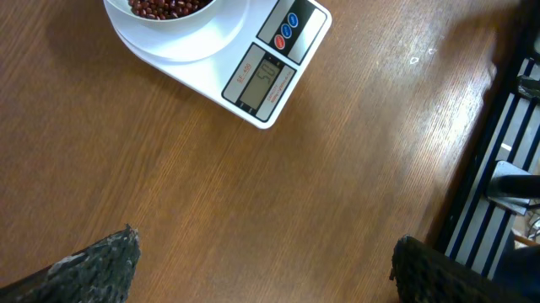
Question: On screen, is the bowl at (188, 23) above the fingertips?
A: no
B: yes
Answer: B

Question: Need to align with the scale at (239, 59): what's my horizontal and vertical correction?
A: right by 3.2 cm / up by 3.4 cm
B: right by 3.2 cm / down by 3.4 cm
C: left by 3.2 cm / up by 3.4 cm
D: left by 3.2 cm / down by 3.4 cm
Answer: C

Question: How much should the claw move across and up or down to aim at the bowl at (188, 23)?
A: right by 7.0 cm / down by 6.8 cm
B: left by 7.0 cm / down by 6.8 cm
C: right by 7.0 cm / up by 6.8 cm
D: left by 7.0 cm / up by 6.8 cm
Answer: D

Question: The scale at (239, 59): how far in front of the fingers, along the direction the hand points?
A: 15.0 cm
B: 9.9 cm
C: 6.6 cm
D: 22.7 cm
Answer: D

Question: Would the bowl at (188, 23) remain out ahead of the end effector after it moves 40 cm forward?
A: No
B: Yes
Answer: A

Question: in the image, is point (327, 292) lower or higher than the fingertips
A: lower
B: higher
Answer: A

